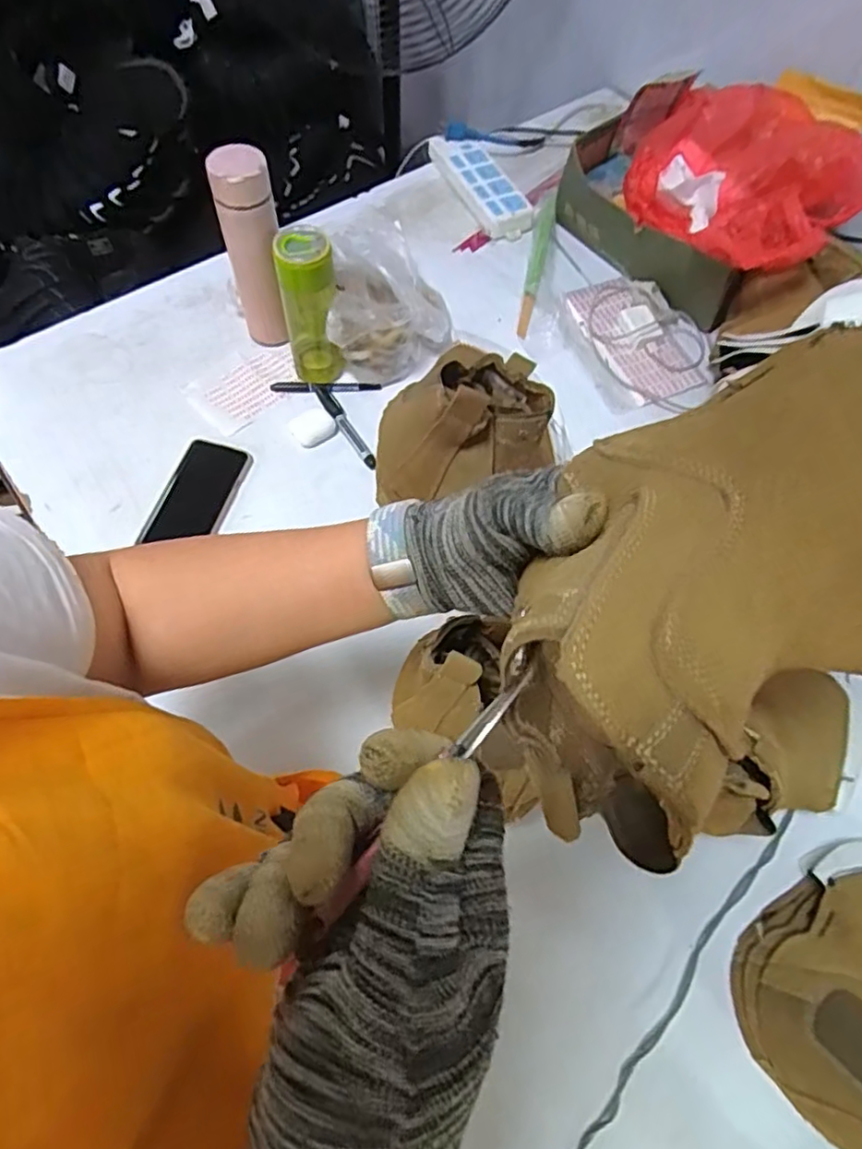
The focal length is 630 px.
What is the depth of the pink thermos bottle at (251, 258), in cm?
78.0
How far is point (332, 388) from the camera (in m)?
0.84
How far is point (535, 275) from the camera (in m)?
0.96
